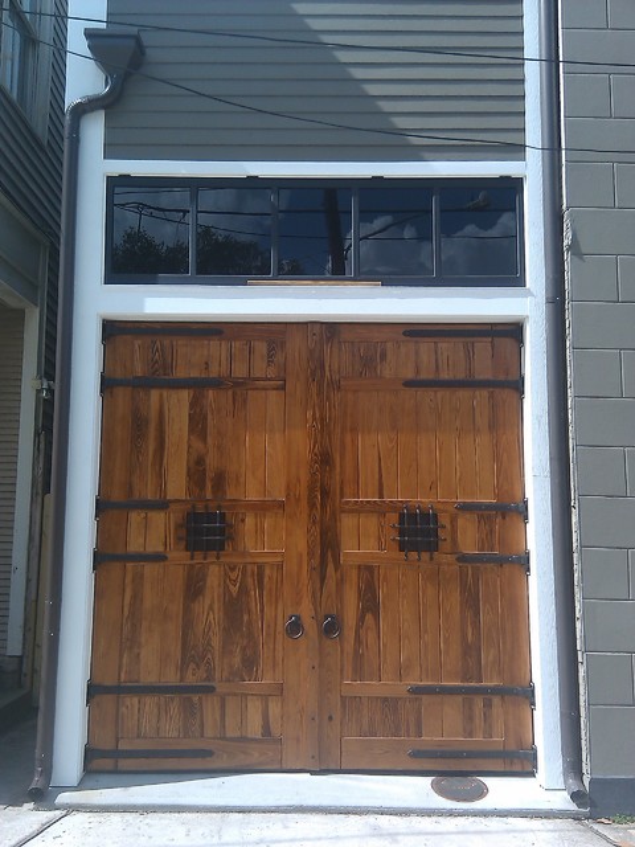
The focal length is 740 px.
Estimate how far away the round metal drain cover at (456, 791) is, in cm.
398.4
